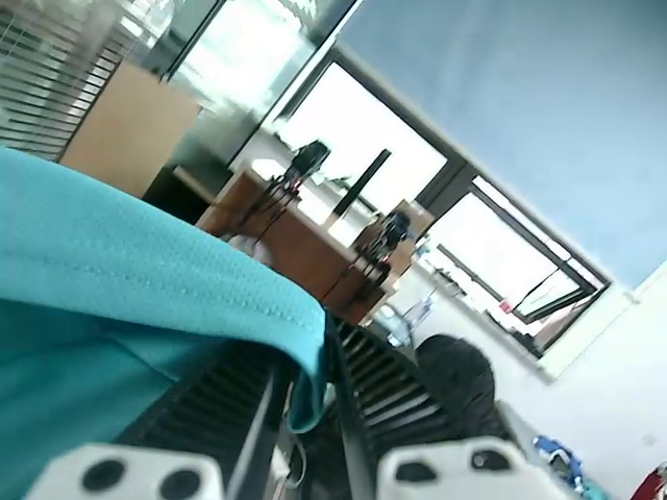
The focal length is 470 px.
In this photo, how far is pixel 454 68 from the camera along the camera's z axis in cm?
249.5

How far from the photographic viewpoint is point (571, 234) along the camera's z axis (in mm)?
2543

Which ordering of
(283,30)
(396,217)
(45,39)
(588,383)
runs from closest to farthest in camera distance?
(45,39)
(396,217)
(283,30)
(588,383)

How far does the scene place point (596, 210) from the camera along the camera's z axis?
2501 millimetres

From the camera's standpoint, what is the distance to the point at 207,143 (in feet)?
7.691

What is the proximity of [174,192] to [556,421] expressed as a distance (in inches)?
98.32

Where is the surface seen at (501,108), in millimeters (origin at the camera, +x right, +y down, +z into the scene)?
(912, -707, 2489)

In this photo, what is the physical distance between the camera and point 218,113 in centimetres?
227.9

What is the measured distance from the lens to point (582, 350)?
2.724m

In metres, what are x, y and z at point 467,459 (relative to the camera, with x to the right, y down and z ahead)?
(0.022, 0.034, 0.074)

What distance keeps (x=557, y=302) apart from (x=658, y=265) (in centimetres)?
53.4

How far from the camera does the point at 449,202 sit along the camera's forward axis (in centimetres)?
272.4

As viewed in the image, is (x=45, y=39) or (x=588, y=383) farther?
(x=588, y=383)

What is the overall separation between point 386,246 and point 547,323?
1571 millimetres

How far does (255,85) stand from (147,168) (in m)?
0.848

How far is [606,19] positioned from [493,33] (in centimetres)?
53.2

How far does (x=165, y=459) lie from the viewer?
0.073m

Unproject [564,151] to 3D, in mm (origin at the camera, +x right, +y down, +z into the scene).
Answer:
(1231, -479, 2475)

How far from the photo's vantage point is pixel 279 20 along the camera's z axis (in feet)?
7.244

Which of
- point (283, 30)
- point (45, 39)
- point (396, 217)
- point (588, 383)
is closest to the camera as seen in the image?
point (45, 39)

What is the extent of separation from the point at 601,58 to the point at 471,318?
1527 mm

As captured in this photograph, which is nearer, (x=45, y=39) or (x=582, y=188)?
(x=45, y=39)

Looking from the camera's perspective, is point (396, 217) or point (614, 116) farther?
point (614, 116)
